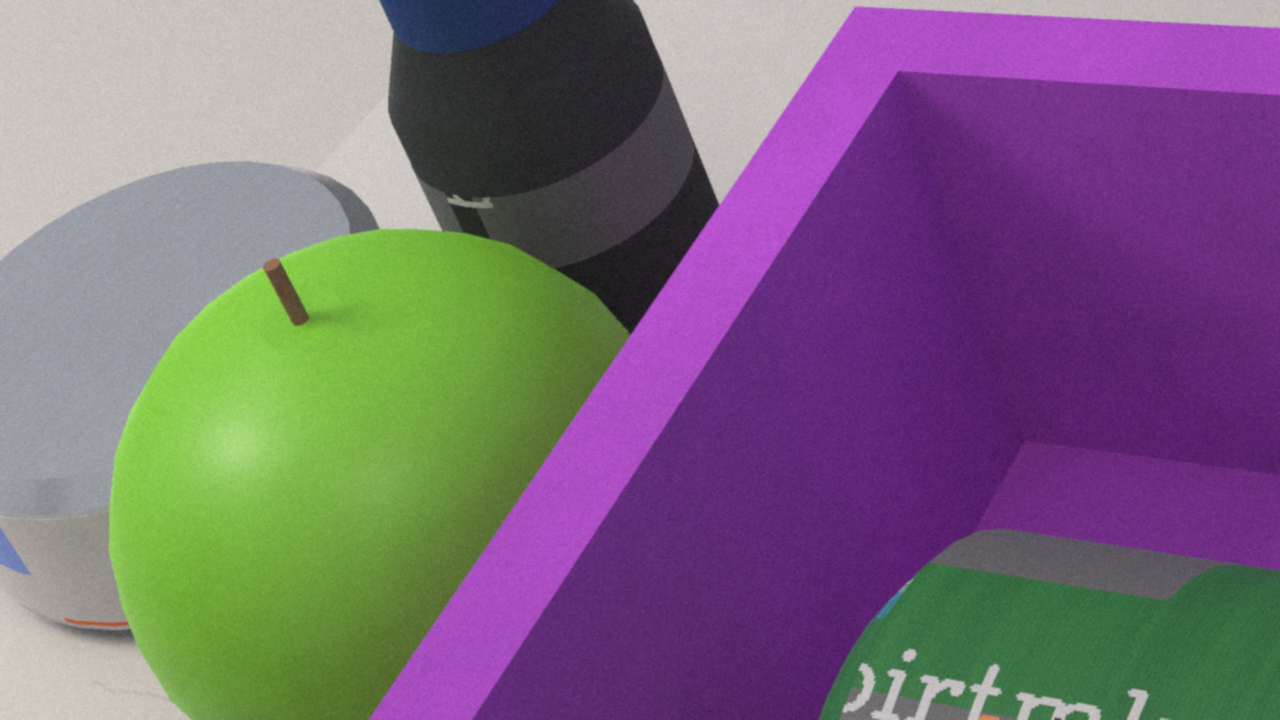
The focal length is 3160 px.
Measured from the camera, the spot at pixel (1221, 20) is 54.4 centimetres away.
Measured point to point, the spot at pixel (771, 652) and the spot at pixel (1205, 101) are 9.2 centimetres apart.
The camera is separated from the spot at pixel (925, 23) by 44.0 centimetres.
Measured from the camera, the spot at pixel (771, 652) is 42.2 centimetres away.
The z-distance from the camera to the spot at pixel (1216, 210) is 42.4 centimetres.
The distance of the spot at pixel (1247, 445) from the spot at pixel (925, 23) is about 7.7 centimetres.
